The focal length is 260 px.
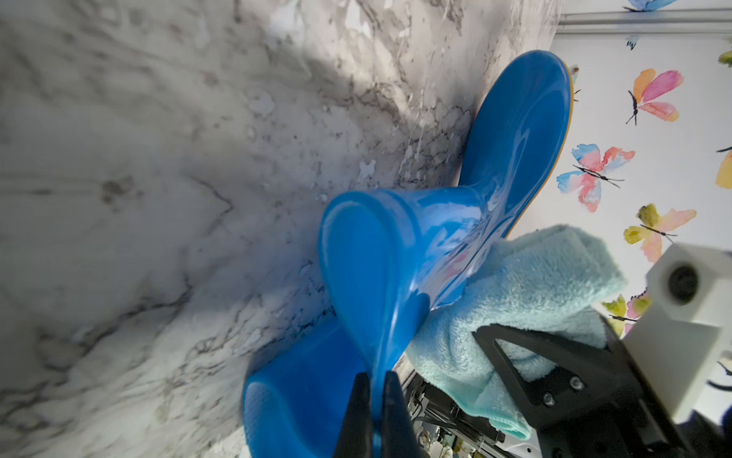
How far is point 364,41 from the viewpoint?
111 mm

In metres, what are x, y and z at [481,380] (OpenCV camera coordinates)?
(0.084, 0.103, 0.189)

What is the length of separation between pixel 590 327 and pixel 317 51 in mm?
199

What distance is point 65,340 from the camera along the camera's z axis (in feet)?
0.201

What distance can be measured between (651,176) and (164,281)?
878mm

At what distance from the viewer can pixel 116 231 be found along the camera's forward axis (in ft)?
0.206

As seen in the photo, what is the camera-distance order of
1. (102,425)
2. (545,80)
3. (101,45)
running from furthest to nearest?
(545,80) > (102,425) > (101,45)

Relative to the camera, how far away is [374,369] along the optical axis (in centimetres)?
8.2

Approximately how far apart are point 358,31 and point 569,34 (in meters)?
0.840

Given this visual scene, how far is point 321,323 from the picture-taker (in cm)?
15.0

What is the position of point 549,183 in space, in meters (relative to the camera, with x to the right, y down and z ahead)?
(0.479, -0.111, 0.684)

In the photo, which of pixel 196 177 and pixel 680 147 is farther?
pixel 680 147

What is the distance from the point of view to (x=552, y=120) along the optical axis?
0.695 ft

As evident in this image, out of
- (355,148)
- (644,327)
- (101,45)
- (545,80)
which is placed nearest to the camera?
(101,45)

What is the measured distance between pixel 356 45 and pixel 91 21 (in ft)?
0.267

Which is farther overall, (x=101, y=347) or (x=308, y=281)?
(x=308, y=281)

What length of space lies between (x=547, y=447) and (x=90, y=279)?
0.240 m

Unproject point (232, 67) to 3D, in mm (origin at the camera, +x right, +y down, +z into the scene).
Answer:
(-36, -41, 73)

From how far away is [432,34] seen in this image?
15.5 cm

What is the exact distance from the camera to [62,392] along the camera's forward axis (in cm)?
6.4

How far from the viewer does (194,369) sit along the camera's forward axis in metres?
0.092

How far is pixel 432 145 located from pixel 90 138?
7.55 inches
